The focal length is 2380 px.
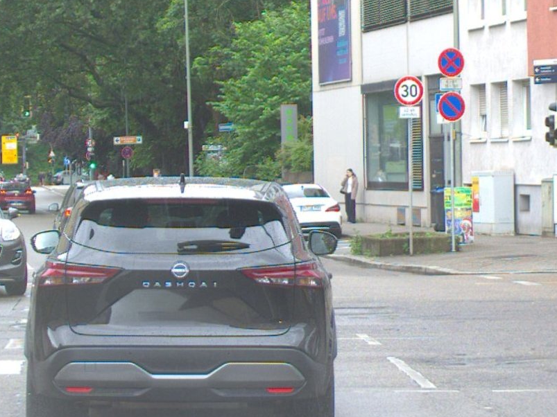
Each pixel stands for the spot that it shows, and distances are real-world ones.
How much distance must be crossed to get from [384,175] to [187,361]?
57.0 m

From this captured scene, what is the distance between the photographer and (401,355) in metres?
21.6

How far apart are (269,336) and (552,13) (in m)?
40.6

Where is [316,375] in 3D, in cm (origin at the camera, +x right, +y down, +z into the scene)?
(21, 91, 1305)

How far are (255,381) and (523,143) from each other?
43.8 m

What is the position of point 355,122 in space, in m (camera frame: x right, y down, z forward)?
(2.37, -2.61, 73.33)

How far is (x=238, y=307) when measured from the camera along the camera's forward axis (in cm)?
1294

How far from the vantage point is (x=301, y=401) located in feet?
42.8

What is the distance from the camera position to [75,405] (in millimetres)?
13052

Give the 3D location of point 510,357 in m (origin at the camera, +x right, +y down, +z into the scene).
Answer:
(2.06, 1.31, 21.05)

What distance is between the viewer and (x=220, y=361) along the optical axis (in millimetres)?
12972

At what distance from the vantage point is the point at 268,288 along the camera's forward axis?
12940mm

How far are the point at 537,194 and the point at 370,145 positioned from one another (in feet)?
53.5

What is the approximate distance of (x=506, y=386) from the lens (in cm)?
1862

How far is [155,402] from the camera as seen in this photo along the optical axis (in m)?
13.0

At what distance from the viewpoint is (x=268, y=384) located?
42.6 feet
